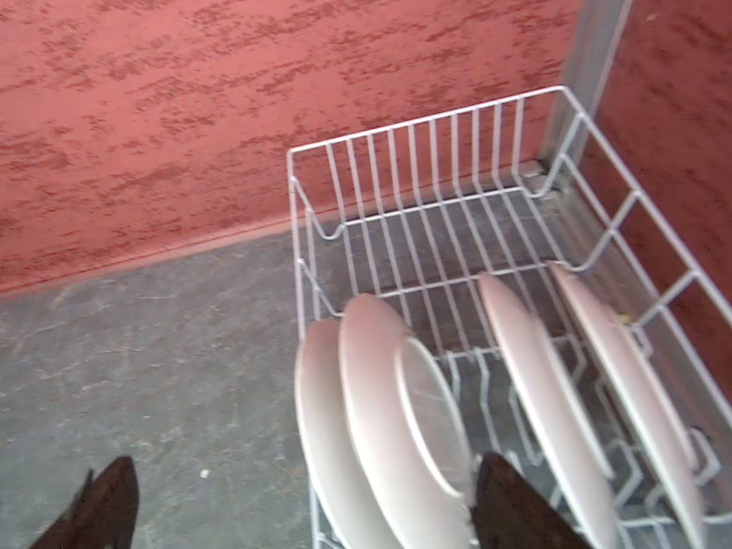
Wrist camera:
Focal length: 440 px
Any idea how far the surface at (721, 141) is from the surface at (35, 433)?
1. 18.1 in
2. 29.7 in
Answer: 2.
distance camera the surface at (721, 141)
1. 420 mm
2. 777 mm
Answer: 1.
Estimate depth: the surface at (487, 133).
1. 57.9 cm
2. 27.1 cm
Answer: 1.
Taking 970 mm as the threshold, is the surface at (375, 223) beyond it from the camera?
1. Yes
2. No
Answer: 2.
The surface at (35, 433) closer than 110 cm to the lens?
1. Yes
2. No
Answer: 1.
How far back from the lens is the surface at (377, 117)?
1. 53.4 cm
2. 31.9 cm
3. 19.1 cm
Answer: 1.
